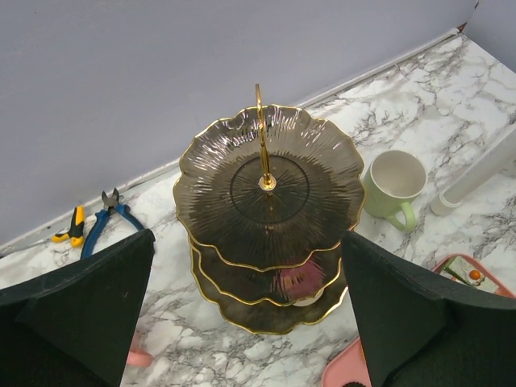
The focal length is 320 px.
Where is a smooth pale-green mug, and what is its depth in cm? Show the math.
Location: (397, 177)
Edge pixels: (386, 218), (402, 151)
Size in the image = √((402 − 386)² + (218 − 151)²) = 69 px
Actual size ≈ 10.8 cm
Distance = focal length × actual size ÷ size in the image = 320 × 10.8 ÷ 69 = 50.1 cm
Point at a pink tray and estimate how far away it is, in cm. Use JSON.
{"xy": [347, 368], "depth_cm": 43.3}
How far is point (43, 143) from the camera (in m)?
0.444
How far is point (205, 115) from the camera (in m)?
0.559
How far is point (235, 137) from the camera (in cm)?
31.4
